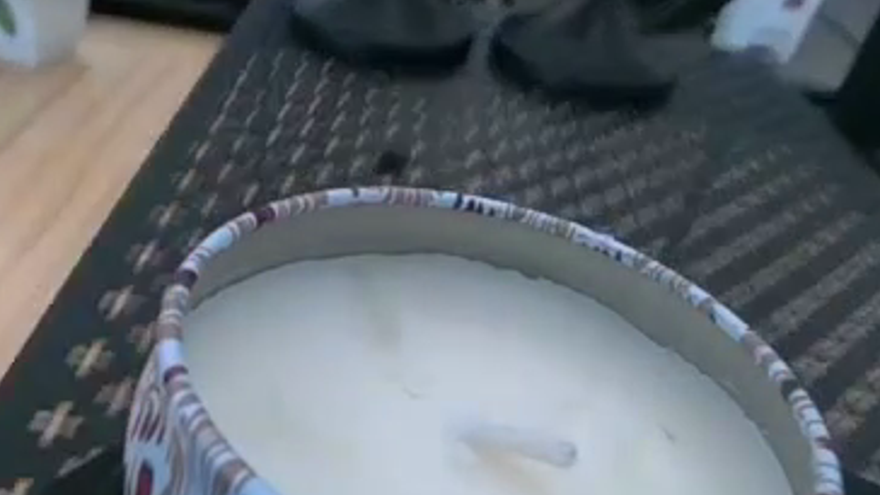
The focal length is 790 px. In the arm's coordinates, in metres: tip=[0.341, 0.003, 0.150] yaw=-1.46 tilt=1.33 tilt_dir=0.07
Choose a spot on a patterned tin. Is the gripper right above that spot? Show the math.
Patterned tin: pixel (484, 462)
Where the gripper would land: (441, 438)
Gap right in the picture ≈ -0.002 m
Gap up in the picture ≈ -0.023 m
Picture right, in the arm's axes = (cos(yaw), sin(yaw)) = (cos(-1.46), sin(-1.46)) = (0.111, -0.994)
Picture up, in the arm's axes = (-sin(yaw), cos(yaw)) = (0.994, 0.111)
Move = gap right · picture right + gap up · picture up = -0.002 · (0.111, -0.994) + (-0.023) · (0.994, 0.111) = (-0.023, -0.001) m
New position = tip + move = (0.341, 0.003) + (-0.023, -0.001) = (0.318, 0.002) m
Distance to move = √((-0.023)² + (-0.001)²) = 0.023 m
Lined up (within 0.02 m)? 0.023 ≥ 0.02, so no
